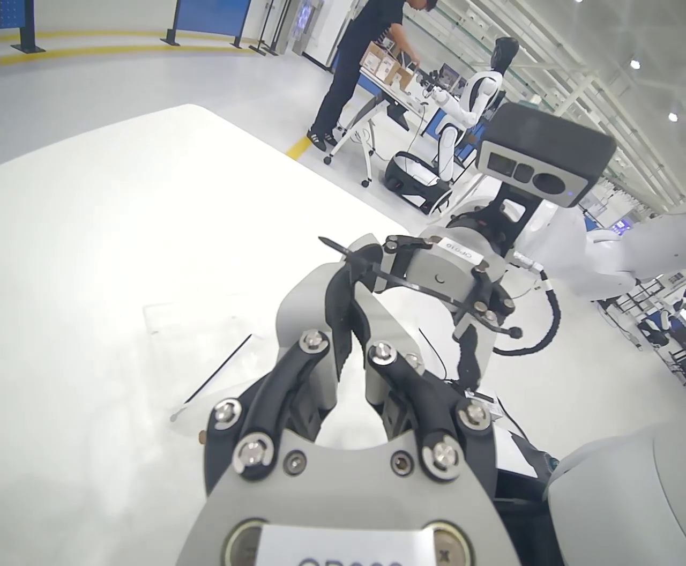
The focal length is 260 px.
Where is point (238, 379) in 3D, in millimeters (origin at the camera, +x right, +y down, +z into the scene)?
(-110, 96, 253)

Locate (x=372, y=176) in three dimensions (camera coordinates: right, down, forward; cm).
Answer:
(24.1, -108.4, 259.4)

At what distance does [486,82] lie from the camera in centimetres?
184.7

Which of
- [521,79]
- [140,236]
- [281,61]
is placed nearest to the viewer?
[140,236]

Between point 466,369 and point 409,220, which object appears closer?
point 466,369

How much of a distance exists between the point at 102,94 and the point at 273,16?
10.822 ft

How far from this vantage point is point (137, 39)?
185.7cm

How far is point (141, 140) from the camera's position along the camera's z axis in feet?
1.279

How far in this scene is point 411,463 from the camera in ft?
0.192

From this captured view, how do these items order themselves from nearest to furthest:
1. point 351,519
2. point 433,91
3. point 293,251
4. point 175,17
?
point 351,519, point 293,251, point 433,91, point 175,17

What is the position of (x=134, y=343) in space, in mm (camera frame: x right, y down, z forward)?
(-194, 54, 223)

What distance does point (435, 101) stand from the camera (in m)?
1.879

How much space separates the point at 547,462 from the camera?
0.720 metres

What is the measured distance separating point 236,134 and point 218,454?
2.156 feet

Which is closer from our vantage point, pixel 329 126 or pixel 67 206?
pixel 67 206

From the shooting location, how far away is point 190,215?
1.140 feet

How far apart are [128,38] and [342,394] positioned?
10.034 feet

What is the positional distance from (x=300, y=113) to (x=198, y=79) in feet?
3.417

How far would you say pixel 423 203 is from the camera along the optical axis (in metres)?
2.572

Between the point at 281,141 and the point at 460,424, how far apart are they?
2481mm

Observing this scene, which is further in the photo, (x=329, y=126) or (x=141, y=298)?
(x=329, y=126)

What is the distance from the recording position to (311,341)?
8.4 centimetres

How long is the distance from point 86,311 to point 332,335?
0.257 metres
